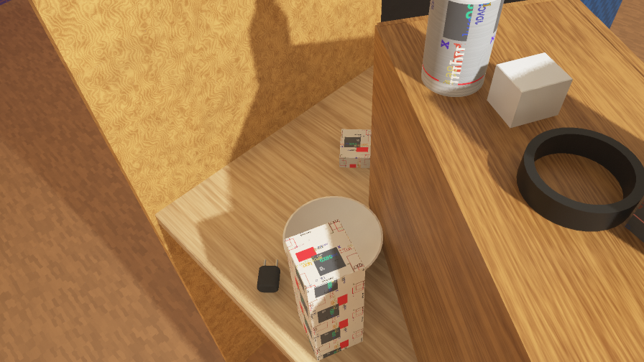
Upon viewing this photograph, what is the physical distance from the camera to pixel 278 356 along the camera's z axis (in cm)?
146.2

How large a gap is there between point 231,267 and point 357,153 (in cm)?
30.0

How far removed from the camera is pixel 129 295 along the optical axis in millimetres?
1618

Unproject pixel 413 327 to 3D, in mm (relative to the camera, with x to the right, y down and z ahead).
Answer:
(123, 197, 661)

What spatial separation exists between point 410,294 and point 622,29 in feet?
7.94

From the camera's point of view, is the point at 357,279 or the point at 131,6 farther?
the point at 131,6

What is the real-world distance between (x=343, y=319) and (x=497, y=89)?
331mm

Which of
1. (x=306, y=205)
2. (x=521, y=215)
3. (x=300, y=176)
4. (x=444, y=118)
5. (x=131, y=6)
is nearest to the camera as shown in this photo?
(x=521, y=215)

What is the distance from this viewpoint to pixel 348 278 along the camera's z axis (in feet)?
1.77

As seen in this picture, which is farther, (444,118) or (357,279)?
(357,279)

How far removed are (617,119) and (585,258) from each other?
0.17m

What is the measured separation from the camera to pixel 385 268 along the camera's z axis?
0.77 m

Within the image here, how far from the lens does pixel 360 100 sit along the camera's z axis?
3.367 ft

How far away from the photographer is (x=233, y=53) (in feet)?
2.60

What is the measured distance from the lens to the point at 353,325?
2.101ft

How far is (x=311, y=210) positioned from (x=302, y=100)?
28.2 centimetres

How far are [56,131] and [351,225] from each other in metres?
1.84

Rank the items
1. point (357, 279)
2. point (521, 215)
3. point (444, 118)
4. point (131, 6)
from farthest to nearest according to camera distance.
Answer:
point (131, 6), point (357, 279), point (444, 118), point (521, 215)

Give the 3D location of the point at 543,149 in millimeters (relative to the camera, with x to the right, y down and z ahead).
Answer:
(192, -28, 427)

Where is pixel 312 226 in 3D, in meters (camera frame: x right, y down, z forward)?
(-0.016, 0.074, 0.805)

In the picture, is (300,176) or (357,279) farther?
(300,176)

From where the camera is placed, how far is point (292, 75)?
0.92 m

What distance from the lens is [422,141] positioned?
0.48 metres
